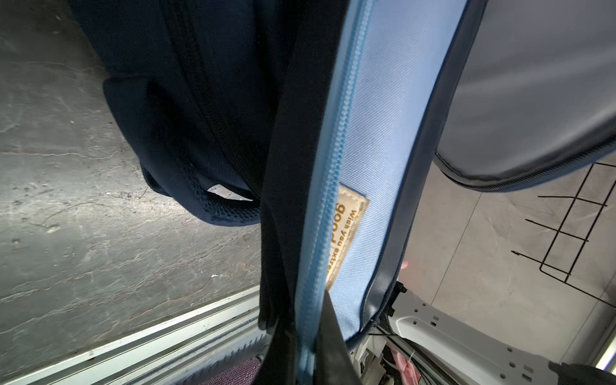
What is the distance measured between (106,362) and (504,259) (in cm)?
79.1

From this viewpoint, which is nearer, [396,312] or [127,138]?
[127,138]

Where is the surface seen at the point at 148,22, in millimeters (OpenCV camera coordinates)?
(-62, -59, 85)

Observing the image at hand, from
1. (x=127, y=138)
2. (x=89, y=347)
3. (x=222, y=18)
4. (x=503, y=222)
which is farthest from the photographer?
(x=503, y=222)

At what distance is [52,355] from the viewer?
174mm

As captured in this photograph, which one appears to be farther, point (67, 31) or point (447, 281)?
point (447, 281)

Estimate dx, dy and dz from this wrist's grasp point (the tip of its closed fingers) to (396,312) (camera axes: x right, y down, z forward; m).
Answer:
(0.155, 0.156, 0.273)

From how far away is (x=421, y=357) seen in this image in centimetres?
63.3

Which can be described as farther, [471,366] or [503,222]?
[503,222]

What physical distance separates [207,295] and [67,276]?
0.436 ft

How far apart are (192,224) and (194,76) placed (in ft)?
0.548

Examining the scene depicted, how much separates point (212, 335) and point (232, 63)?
0.326 m

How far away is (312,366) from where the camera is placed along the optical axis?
66mm

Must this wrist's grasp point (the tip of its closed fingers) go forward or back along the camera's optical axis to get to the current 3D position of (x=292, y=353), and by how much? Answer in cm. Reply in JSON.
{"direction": "back", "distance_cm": 2.8}

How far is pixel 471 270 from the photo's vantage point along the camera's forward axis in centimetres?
60.8

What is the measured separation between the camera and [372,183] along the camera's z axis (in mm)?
93

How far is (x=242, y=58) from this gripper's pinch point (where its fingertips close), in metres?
0.106

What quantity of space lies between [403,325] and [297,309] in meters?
0.374

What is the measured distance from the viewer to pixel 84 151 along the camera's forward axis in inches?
5.80

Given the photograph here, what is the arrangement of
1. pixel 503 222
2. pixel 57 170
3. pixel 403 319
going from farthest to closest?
pixel 503 222, pixel 403 319, pixel 57 170

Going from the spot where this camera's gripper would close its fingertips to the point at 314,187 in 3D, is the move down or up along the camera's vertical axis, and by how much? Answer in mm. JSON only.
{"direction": "up", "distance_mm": 50}

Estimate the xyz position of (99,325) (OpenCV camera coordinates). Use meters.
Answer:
(-0.184, 0.119, 0.191)

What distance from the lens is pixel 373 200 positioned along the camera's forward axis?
0.096m

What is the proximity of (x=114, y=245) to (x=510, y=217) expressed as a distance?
782 mm

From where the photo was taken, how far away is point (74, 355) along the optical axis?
18.5 centimetres

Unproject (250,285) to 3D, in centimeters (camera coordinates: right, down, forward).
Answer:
(-8.3, 13.9, 31.5)

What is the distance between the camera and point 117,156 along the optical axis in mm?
161
